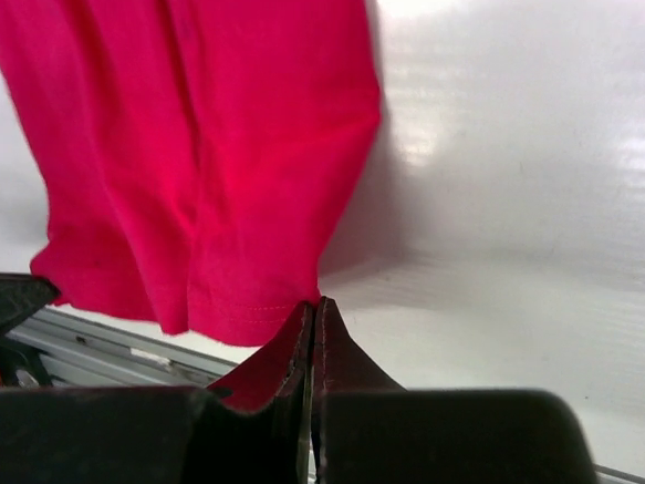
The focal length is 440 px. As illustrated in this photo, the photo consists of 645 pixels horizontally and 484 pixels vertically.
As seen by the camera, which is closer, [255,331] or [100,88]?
[255,331]

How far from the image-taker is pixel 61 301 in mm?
246

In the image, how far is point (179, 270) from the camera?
215 millimetres

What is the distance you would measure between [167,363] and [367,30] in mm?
239

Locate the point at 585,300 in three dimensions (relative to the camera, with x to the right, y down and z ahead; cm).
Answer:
(9.5, 2.1, 15.4)

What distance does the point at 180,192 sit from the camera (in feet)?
0.668

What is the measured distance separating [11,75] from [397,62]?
0.675 ft

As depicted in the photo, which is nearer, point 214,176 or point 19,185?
point 214,176

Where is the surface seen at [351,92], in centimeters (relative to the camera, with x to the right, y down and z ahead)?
(1.0, -5.3, 15.6)

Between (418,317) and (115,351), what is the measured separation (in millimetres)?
231

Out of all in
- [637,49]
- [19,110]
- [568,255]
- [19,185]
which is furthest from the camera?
[19,185]

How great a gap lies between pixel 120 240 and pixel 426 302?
0.541ft

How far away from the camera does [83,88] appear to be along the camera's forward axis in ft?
0.663

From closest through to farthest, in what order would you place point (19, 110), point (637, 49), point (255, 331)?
1. point (637, 49)
2. point (255, 331)
3. point (19, 110)

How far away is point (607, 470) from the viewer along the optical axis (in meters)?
0.178

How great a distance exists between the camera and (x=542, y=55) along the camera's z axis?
0.130 meters

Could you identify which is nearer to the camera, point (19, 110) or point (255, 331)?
point (255, 331)

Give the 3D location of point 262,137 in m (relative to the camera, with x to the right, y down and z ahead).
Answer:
(-0.023, -0.040, 0.171)

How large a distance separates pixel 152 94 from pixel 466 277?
6.05 inches

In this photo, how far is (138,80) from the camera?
193 mm

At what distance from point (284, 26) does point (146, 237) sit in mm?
119

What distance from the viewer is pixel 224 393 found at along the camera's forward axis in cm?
7.3

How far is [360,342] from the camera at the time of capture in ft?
0.684
